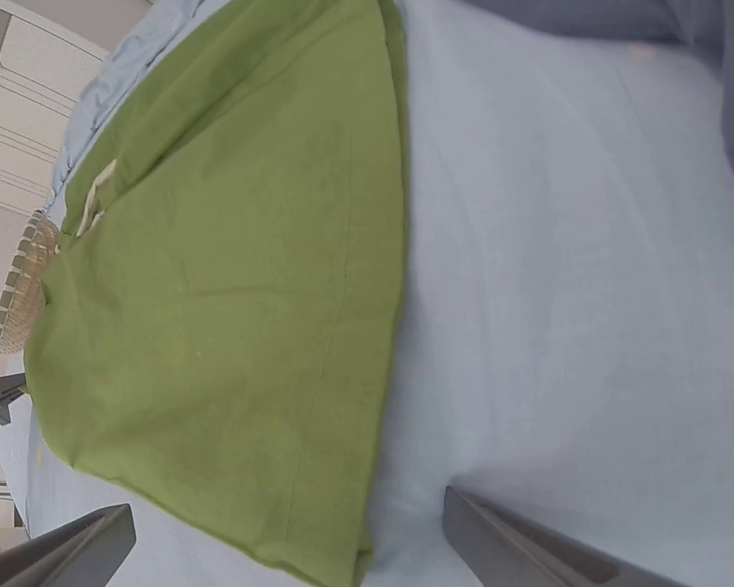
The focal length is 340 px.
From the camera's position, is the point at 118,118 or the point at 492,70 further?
the point at 118,118

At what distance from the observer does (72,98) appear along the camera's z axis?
1.00m

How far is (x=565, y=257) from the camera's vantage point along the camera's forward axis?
0.09m

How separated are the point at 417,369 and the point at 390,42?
14.6cm

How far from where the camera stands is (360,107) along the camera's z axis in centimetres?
13.7

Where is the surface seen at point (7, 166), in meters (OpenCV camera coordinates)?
(-1.920, -0.830, 1.156)

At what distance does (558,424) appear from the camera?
0.07 metres

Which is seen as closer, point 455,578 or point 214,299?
point 455,578

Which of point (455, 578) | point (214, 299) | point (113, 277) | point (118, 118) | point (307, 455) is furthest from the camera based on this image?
point (118, 118)

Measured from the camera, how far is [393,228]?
0.11m

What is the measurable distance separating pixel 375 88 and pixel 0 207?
277.5cm

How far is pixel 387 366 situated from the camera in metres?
0.10

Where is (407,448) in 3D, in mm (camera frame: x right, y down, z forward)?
(13, 42, 89)

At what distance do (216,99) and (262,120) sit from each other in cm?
7.4

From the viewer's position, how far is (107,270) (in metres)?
0.21

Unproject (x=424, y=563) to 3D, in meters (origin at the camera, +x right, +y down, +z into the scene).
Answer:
(0.019, 0.070, 0.074)

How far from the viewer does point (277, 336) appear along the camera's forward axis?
11.9cm

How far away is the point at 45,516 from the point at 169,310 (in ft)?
1.11

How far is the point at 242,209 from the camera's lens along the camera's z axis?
6.03 inches

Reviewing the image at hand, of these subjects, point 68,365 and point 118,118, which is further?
point 118,118

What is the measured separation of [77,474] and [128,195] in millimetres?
239

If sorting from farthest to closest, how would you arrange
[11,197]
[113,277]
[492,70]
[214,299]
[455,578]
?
[11,197] > [113,277] > [214,299] > [492,70] > [455,578]

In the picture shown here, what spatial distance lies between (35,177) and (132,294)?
7.045 ft
